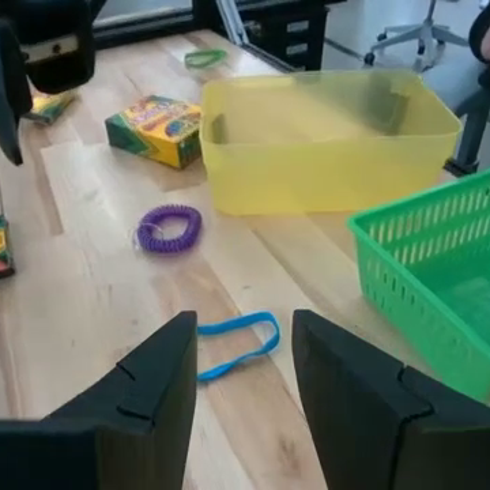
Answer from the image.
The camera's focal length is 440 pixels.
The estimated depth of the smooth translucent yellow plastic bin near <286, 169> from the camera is 31.9 cm.
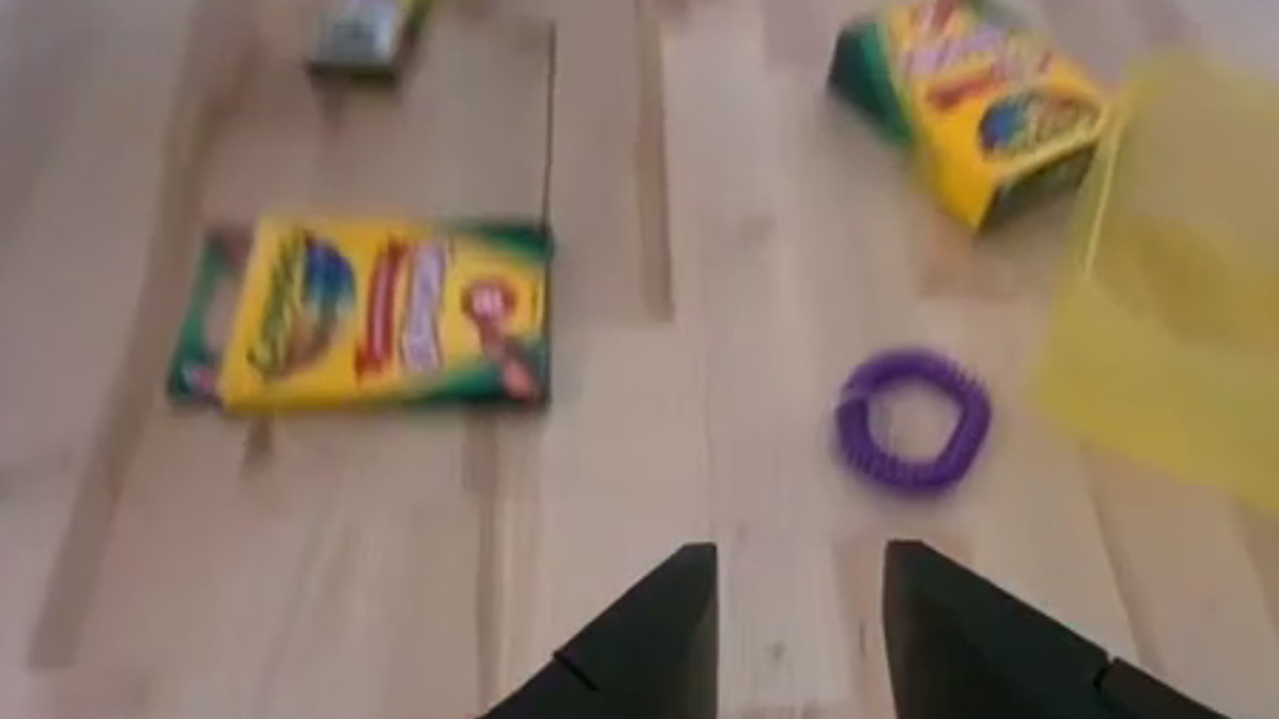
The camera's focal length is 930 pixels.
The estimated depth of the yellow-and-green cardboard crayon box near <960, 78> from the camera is 35.7 cm.
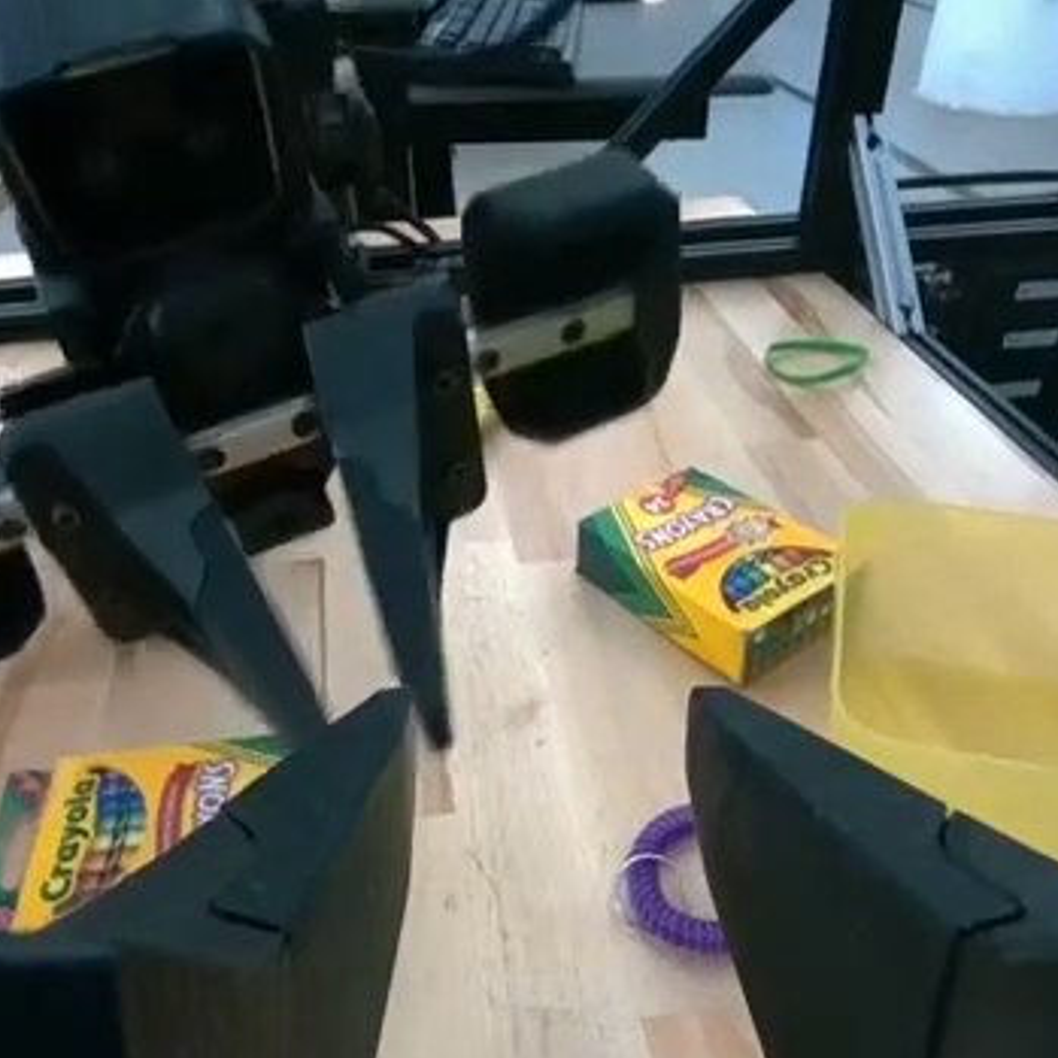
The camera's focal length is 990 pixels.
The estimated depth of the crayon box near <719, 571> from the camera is 39.7 cm.
